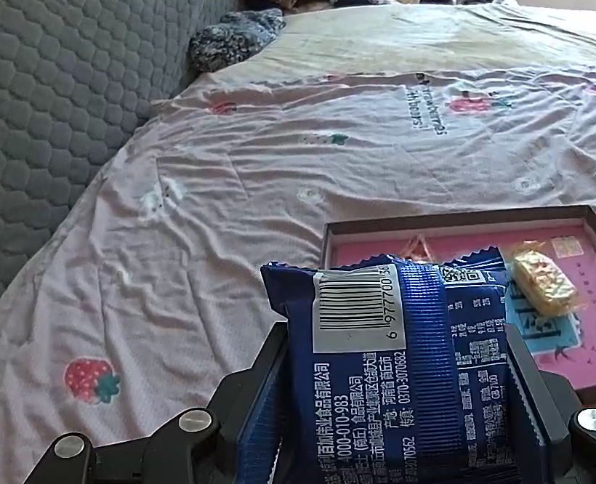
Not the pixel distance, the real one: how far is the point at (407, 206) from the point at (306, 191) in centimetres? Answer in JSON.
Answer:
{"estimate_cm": 14.0}
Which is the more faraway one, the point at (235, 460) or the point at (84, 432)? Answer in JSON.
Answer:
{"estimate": "point at (84, 432)"}
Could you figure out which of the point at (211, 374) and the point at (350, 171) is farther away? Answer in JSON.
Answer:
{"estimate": "point at (350, 171)"}
